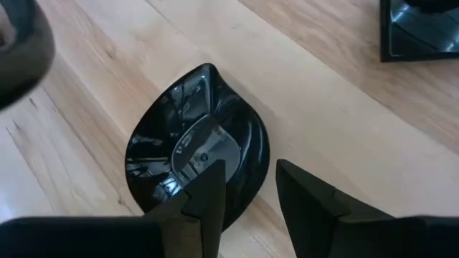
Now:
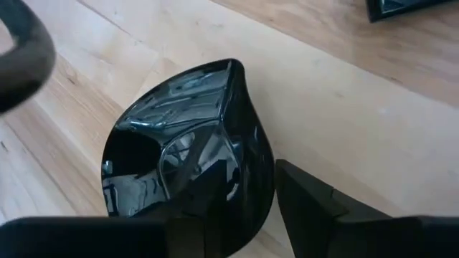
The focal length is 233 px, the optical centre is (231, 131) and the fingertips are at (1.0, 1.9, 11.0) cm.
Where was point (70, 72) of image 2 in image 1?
[109, 46]
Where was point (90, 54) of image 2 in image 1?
[131, 34]
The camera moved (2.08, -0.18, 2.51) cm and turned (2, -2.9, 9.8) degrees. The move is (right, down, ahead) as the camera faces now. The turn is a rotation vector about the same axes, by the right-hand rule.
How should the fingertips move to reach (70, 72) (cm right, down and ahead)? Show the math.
In image 1: (109, 46)
Lens distortion: small
Corrected for the turn = (109, 46) rotated by (-2, 2.9, -9.8) degrees = (113, 77)
Parallax in x = 113 - 70 = 43 px
Pixels from centre = 113 - 231 = -118 px
Depth = (focal length * move right - pixels from centre * move ahead) / parallax = (233 * 2.08 - (-118) * 2.51) / 43 = (484.64 - (-296.18)) / 43 = 780.82 / 43 = 18.2 cm
Right of the camera = (x - centre x) * depth / focal length = (70 - 231) * 18.2 / 233 = -12.6 cm
Down from the camera = (y - centre y) * depth / focal length = (72 - 131) * 18.2 / 233 = -4.6 cm
Offset = (right, down, depth) - fingertips = (-12.6, -4.6, 18.2) - (1.0, 1.9, 11.0) = (-13.6, -6.5, 7.2) cm
If I closed now, would that point be between the fingertips? no
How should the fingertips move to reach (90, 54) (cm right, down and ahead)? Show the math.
In image 1: (131, 34)
Lens distortion: small
Corrected for the turn = (131, 34) rotated by (-2, 2.9, -9.8) degrees = (132, 62)
Parallax in x = 132 - 90 = 42 px
Pixels from centre = 132 - 231 = -99 px
Depth = (focal length * move right - pixels from centre * move ahead) / parallax = (233 * 2.08 - (-99) * 2.51) / 42 = (484.64 - (-248.49)) / 42 = 733.13 / 42 = 17.5 cm
Right of the camera = (x - centre x) * depth / focal length = (90 - 231) * 17.5 / 233 = -10.6 cm
Down from the camera = (y - centre y) * depth / focal length = (54 - 131) * 17.5 / 233 = -5.8 cm
Offset = (right, down, depth) - fingertips = (-10.6, -5.8, 17.5) - (1.0, 1.9, 11.0) = (-11.6, -7.7, 6.5) cm
If I closed now, would that point be between the fingertips? no
